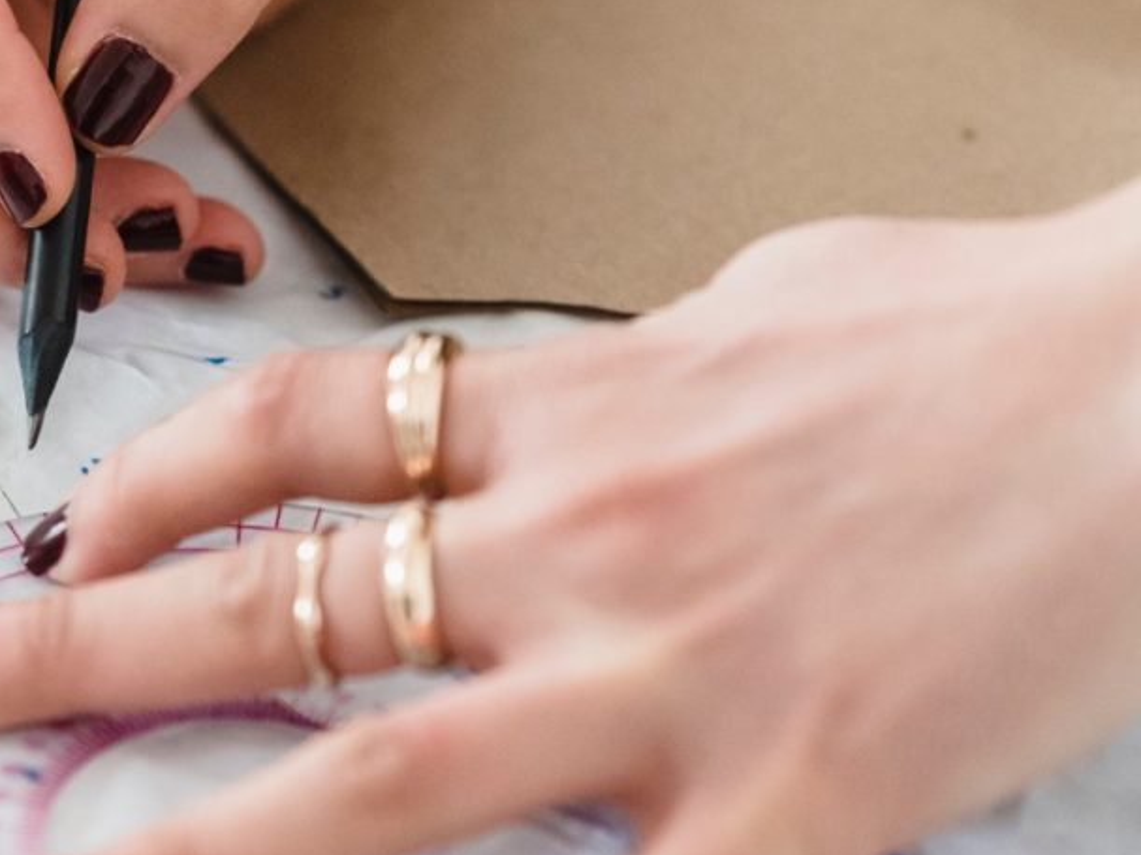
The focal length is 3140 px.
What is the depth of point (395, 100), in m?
0.489
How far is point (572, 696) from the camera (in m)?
0.350
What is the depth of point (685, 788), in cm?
34.9
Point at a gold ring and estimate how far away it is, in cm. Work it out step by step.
Position in the image: (412, 585)
Edge pixels: (406, 502), (418, 666)
Size in pixels = √((418 − 406)² + (666 − 502)²) = 164 px
Real size ≈ 1.9 cm
Distance from the camera = focal length × real size ÷ size in pixels = 3140 × 1.9 ÷ 164 = 36.4 cm
